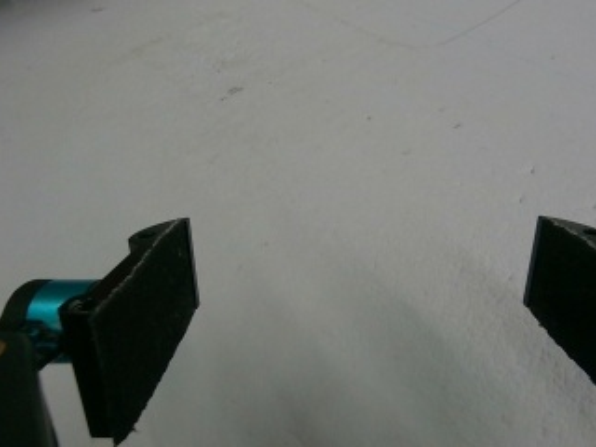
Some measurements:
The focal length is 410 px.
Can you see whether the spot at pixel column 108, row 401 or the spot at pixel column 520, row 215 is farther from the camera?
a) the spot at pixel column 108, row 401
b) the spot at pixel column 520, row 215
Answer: b) the spot at pixel column 520, row 215
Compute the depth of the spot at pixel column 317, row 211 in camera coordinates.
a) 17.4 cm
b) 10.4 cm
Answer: a) 17.4 cm
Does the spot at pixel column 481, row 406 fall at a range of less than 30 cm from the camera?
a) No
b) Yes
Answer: b) Yes
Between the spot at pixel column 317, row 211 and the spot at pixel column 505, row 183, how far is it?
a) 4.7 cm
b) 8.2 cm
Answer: b) 8.2 cm
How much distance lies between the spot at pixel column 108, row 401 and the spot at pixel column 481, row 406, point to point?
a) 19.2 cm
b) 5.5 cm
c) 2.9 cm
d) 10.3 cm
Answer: d) 10.3 cm
